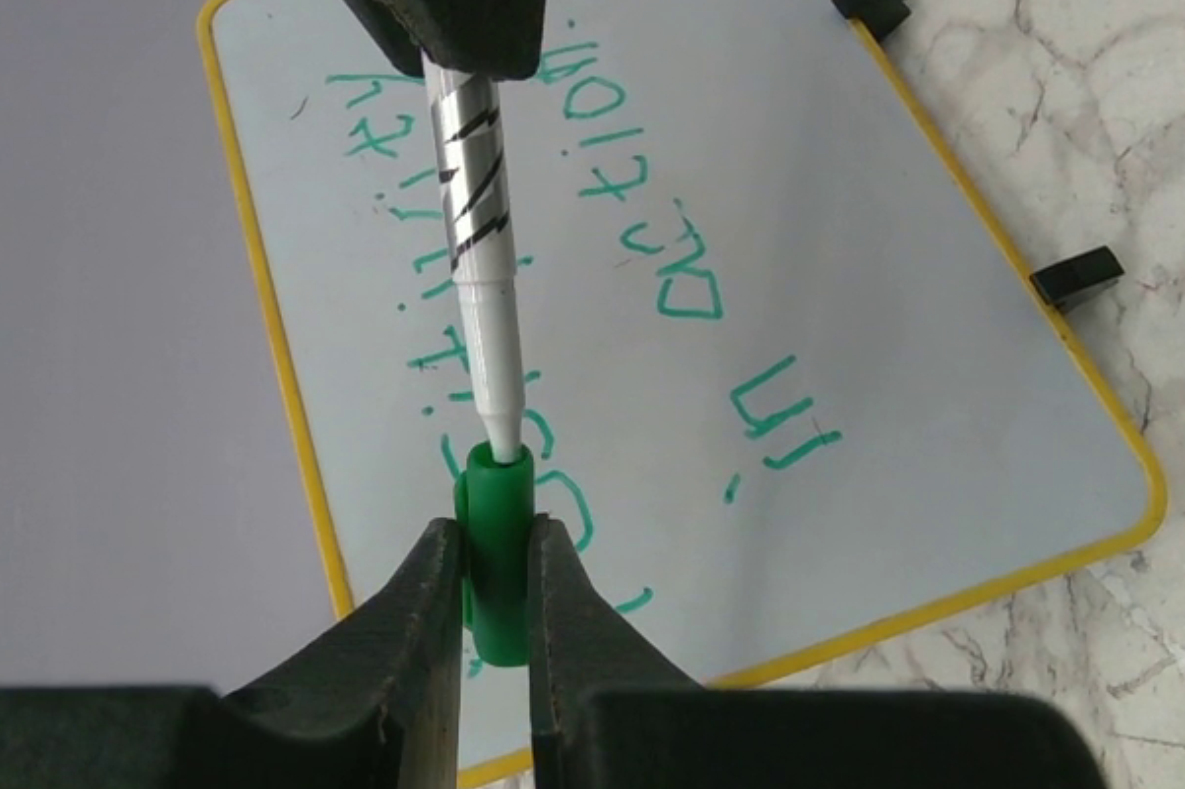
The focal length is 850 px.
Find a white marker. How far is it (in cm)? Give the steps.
Position in the image: (461, 91)
Opposite edges: (460, 73), (509, 464)
Span in the image = √((509 - 460)² + (464 - 73)²) = 394 px
Real span ≈ 5.8 cm
Distance = focal length × real span / span in the image = 850 × 5.8 / 394 = 12.5 cm
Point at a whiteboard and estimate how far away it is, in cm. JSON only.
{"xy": [831, 435], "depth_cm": 29.3}
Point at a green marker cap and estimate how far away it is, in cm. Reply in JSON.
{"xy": [495, 485], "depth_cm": 13.5}
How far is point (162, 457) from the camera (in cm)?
63.6
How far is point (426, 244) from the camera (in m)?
0.324
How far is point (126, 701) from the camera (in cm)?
3.5
